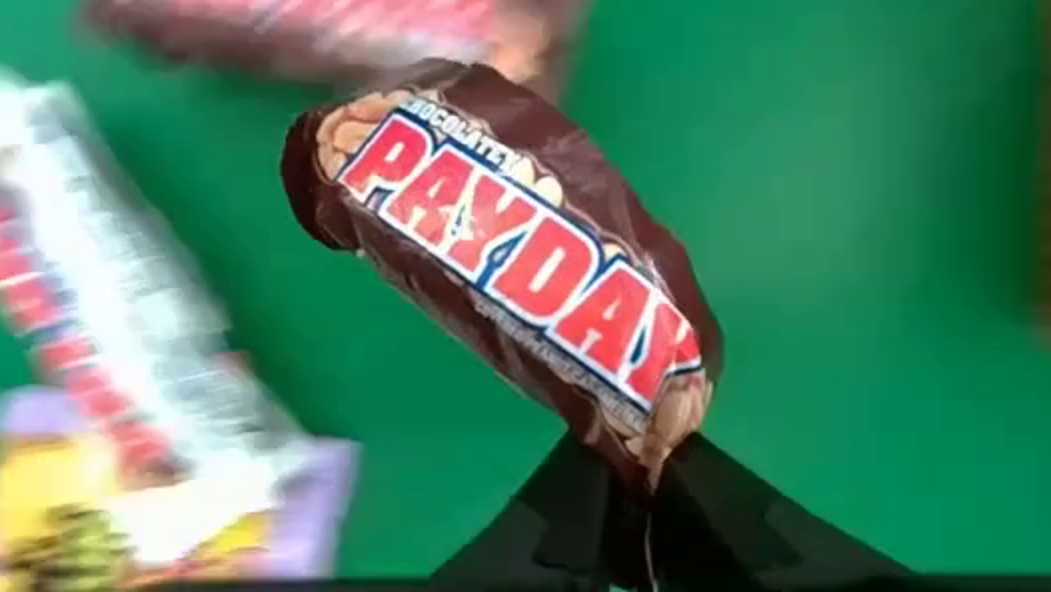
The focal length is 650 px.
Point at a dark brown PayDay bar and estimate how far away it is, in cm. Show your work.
Position in the image: (314, 33)
Endpoints: (134, 40), (568, 40)
Size in the image = 568 - 134 = 434 px
Real size ≈ 8.4 cm
Depth = focal length · real size / size in the image = 650 · 8.4 / 434 = 12.6 cm
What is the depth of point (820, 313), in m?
0.162
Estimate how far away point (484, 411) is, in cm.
16.1
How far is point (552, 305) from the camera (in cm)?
8.4
